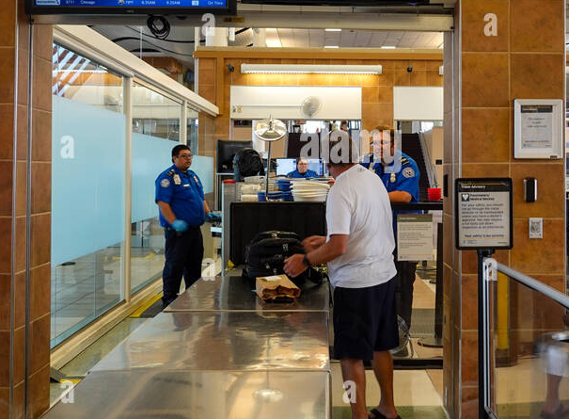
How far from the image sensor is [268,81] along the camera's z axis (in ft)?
48.1

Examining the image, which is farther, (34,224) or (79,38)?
(79,38)

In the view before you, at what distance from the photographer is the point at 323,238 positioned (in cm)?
391

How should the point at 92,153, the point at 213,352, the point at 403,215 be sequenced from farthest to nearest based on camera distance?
the point at 92,153
the point at 403,215
the point at 213,352

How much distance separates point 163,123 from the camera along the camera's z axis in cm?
923

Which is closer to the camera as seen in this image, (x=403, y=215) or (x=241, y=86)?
(x=403, y=215)

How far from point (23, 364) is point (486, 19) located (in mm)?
3449

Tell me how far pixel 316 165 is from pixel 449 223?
4289mm

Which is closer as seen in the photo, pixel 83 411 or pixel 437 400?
pixel 83 411

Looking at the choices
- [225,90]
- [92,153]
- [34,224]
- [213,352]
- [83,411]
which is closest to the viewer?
[83,411]

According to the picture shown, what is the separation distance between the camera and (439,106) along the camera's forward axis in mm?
13881

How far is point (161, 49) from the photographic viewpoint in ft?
76.8

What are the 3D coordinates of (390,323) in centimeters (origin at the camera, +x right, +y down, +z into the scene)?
(63, 66, 389)

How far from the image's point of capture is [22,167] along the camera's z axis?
13.5ft

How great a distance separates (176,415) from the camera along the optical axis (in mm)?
2013

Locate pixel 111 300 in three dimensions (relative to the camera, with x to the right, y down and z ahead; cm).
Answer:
(-176, 94, 714)

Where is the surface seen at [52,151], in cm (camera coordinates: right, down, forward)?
(-155, -40, 469)

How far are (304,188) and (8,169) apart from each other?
1.87 m

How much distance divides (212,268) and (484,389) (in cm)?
534

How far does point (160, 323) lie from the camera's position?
3.23 m

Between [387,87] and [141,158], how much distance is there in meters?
7.91

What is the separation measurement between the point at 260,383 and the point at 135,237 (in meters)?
5.80

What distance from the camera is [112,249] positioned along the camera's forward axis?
693 centimetres
